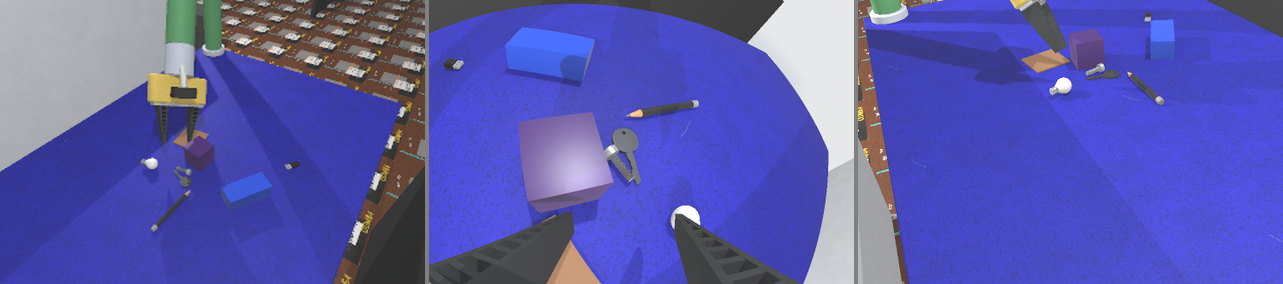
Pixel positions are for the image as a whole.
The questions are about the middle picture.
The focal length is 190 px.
Query: my fingertips and the bolt near [617, 161]: how far apart? (in inches)
Result: 2.7 inches
Query: How do I reposition the tool tip sideways and up or down so it's aimed at the pencil near [664, 108]? (in inches)
Result: 1.6 inches to the right, 3.5 inches up
Query: Give me the side offset to the block near [550, 53], measured from the fingertips. (in inches)
Result: 3.3 inches to the left
Query: Give the lateral move that would center the gripper on the USB stick near [453, 64]. (in inches)
Result: 9.0 inches to the left
